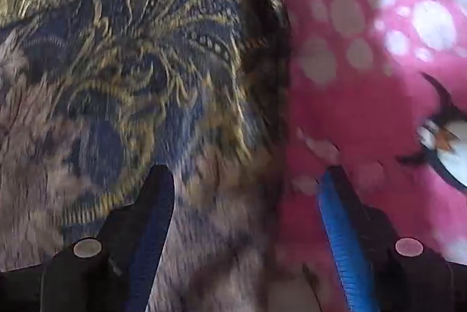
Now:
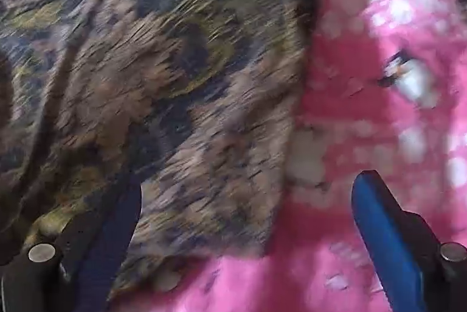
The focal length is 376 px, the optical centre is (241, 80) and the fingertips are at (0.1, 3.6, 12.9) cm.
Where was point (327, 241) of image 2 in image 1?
out of view
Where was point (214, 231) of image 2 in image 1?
out of view
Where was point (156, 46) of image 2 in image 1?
[54, 132]
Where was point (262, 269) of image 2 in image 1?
out of view
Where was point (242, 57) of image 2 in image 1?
[173, 151]
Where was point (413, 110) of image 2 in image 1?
[465, 204]
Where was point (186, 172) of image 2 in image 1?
out of view
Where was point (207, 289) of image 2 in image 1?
out of view
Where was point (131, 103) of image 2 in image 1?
[36, 230]
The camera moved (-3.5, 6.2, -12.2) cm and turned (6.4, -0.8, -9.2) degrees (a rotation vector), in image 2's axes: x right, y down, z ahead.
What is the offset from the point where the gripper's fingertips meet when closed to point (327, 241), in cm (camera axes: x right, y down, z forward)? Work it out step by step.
In image 1: out of view, so can't triangulate
Depth: about 20.9 cm
Right of the camera: about 5.2 cm
Down from the camera: about 9.8 cm
Offset = (right, down, depth) - fingertips = (5.2, 9.8, 20.9) - (0.1, 3.6, 12.9) = (5.1, 6.2, 8.0) cm
Between the fingers? no
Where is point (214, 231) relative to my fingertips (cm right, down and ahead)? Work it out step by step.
In image 1: out of view, so can't triangulate
Depth: about 19.4 cm
Right of the camera: about -1.5 cm
Down from the camera: about 8.2 cm
Offset = (right, down, depth) - fingertips = (-1.5, 8.2, 19.4) - (0.1, 3.6, 12.9) = (-1.6, 4.6, 6.5) cm
Between the fingers? no
